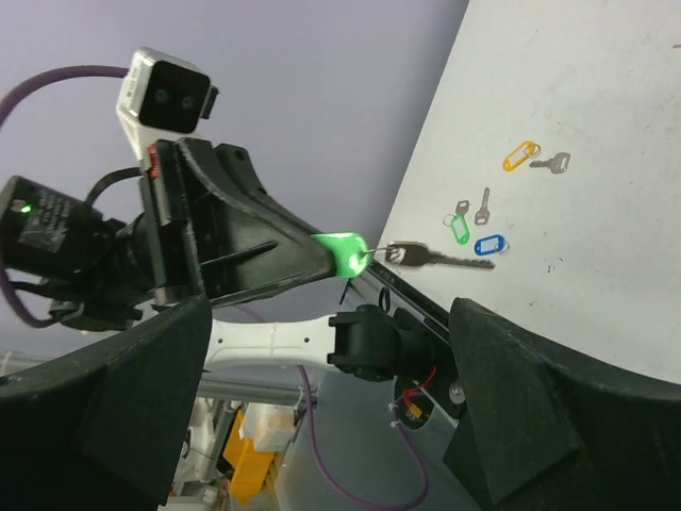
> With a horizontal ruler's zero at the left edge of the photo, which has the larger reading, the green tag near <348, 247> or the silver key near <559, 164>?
The silver key
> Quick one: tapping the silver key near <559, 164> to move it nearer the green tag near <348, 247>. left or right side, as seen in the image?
Right
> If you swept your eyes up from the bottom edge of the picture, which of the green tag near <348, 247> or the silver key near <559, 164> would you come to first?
The green tag
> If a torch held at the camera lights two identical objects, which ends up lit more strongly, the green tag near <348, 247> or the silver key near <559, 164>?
The green tag
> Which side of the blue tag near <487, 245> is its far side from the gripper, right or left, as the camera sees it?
Right
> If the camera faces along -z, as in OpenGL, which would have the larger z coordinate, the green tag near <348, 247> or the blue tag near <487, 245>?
The green tag
